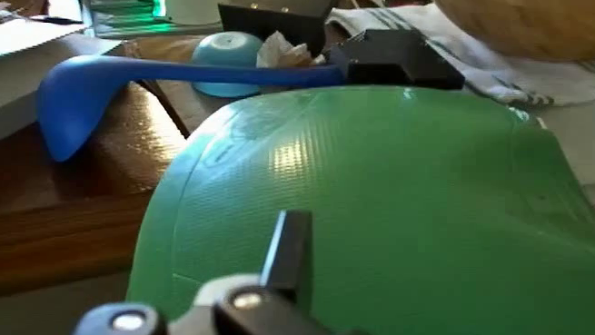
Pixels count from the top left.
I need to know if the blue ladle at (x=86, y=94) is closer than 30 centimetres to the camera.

No

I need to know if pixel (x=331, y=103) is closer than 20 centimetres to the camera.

No

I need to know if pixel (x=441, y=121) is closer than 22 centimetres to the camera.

No

